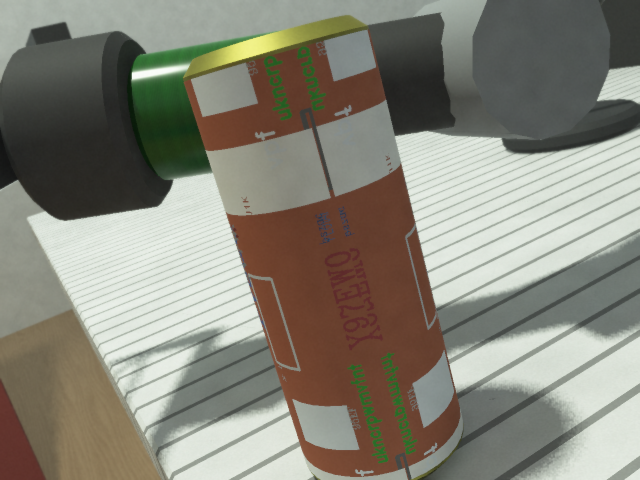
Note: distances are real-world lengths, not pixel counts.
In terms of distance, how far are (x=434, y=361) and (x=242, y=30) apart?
11.913ft

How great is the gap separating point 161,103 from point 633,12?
822mm

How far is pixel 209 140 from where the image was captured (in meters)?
0.172

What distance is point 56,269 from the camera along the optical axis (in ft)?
2.088

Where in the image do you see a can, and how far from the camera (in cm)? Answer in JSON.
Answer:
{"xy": [330, 247], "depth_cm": 16.7}

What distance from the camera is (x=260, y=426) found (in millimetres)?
248

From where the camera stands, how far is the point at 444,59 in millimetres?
230

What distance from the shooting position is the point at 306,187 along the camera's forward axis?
0.534 feet

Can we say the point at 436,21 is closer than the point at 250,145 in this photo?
No

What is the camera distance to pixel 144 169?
0.247 metres

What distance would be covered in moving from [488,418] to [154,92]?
16.4cm

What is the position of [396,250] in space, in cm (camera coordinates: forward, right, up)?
(17.5, 2.1, -0.3)

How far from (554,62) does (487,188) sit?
0.269 metres

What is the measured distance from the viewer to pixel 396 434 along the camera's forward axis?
0.600 feet

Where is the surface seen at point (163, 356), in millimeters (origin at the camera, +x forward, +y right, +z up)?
(342, -83, -62)

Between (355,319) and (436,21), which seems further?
(436,21)

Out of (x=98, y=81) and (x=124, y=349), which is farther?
(x=124, y=349)

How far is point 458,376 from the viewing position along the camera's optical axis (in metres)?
0.243
